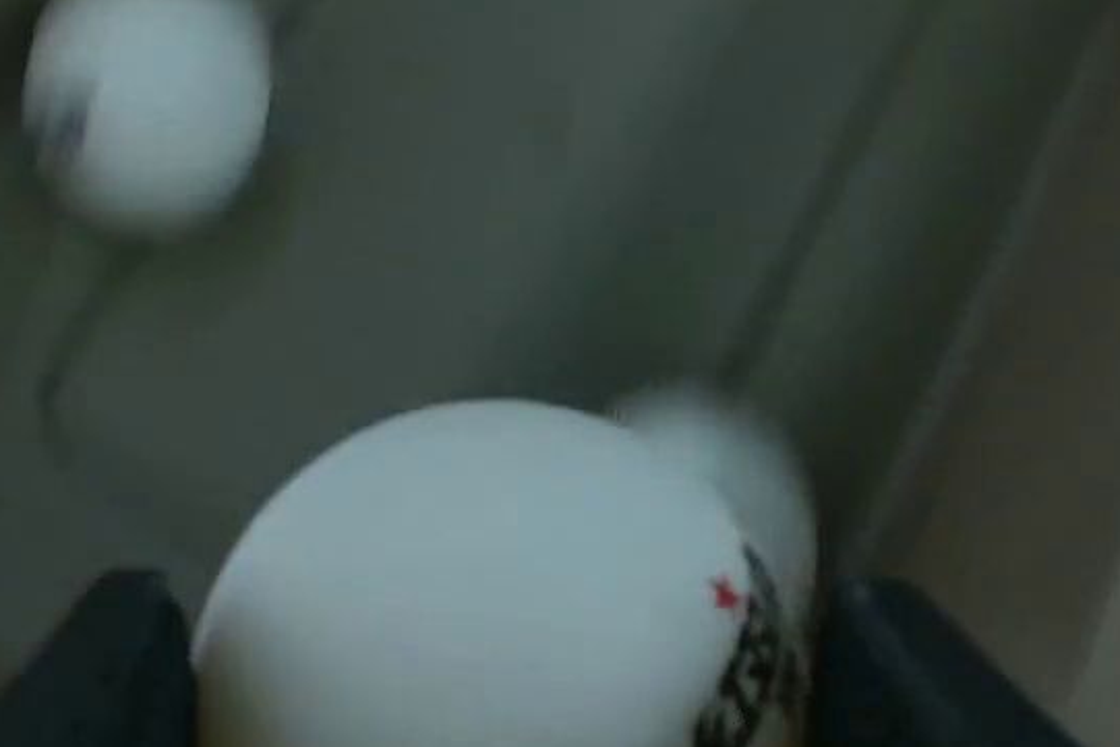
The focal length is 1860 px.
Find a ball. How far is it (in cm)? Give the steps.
Location: (152, 75)
Endpoints: (25, 85), (270, 85)
Size in the image = 270 − 25 = 245 px
Real size ≈ 3.9 cm
Distance from the camera = focal length × real size ÷ size in the image = 1860 × 3.9 ÷ 245 = 29.6 cm
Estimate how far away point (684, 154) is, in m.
0.322
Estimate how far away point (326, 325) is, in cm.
31.0
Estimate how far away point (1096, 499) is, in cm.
22.3
